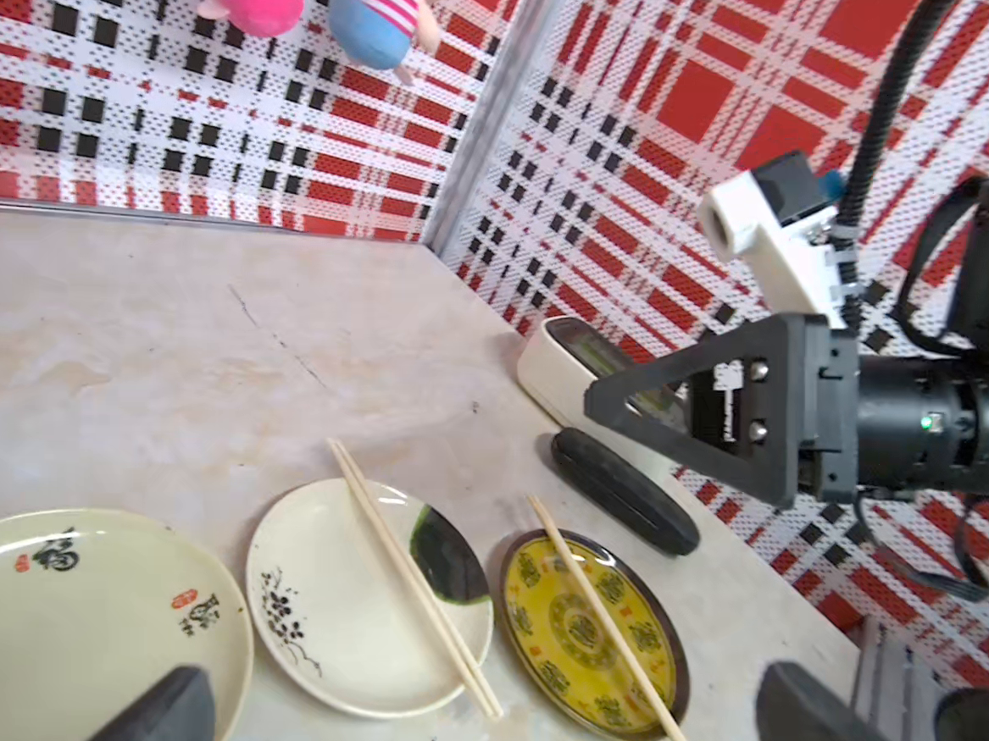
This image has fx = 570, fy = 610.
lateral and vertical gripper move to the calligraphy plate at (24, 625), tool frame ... 20.1 centimeters left, then 11.8 centimeters down
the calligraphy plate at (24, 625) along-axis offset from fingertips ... 11.4 centimeters
